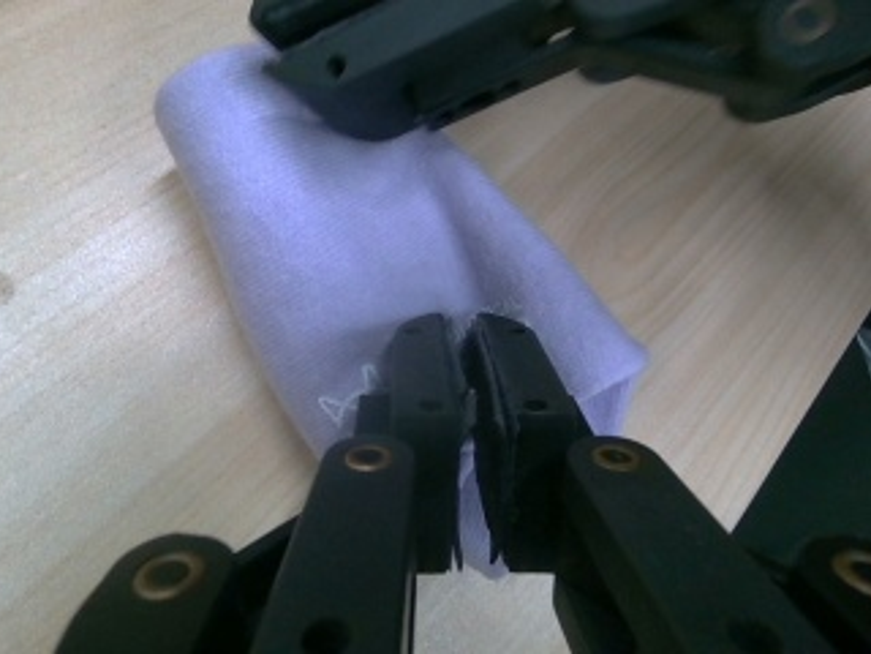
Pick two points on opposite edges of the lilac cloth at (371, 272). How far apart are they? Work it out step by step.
Real size ≈ 5.1 cm
Endpoints: (263, 364), (486, 177)
Apparent size = √((486 − 263)² + (364 − 177)²) = 291 px
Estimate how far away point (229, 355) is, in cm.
11.4
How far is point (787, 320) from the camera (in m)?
0.174
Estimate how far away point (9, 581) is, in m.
0.096
